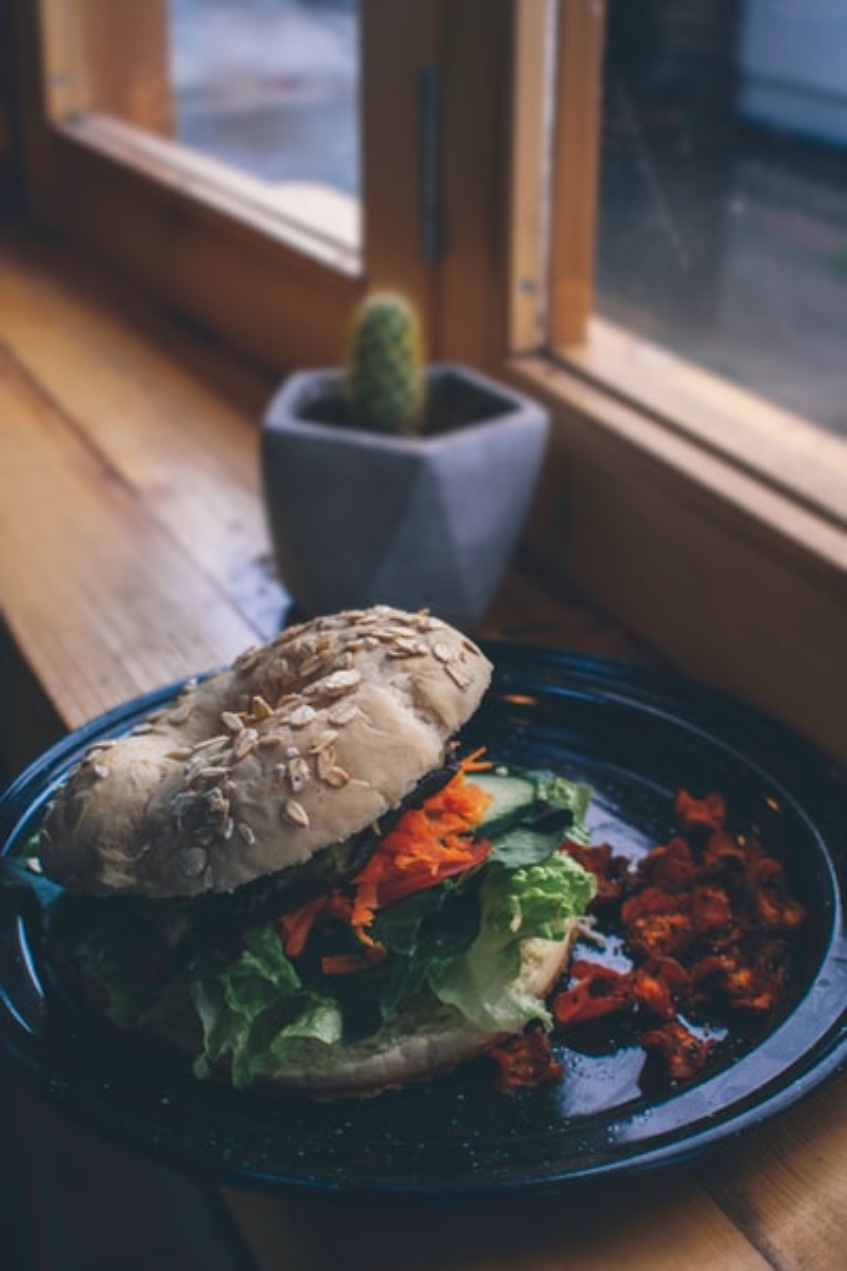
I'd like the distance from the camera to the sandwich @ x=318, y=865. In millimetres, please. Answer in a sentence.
In this image, the depth of the sandwich @ x=318, y=865 is roughly 540mm.
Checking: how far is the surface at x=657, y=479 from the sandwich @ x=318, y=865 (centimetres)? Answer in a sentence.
The segment joining the surface at x=657, y=479 and the sandwich @ x=318, y=865 has a length of 24.4cm.
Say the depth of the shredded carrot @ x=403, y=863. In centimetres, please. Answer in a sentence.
From the lens, the shredded carrot @ x=403, y=863 is about 54.3cm away.
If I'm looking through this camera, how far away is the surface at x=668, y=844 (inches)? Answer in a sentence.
The surface at x=668, y=844 is at a depth of 24.6in.
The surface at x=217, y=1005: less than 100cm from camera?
Yes.
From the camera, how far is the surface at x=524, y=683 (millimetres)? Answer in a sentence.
Relative to the camera, the surface at x=524, y=683 sits at a depth of 677mm.
